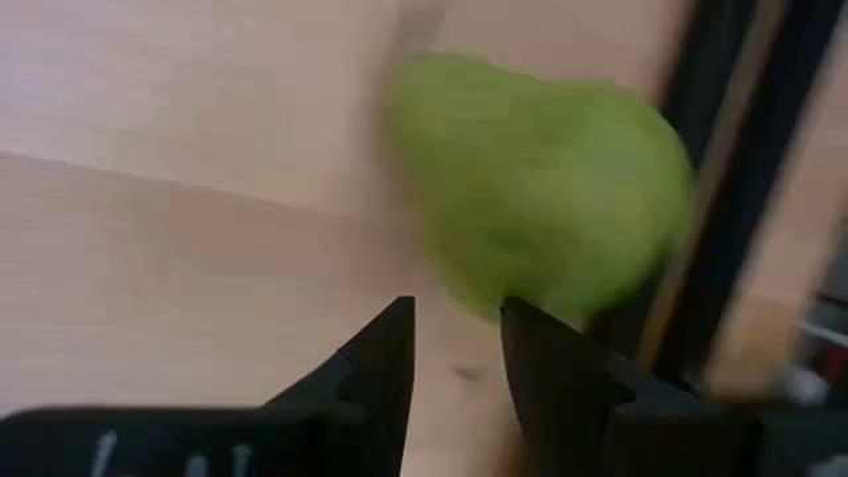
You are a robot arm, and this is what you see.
<question>Gripper-to-green pear seen at (x=546, y=171) alignment offset, please. (in centimeters) No need to be exact. Just the number. Count left and down as positive.</question>
<answer>(-2, -3)</answer>
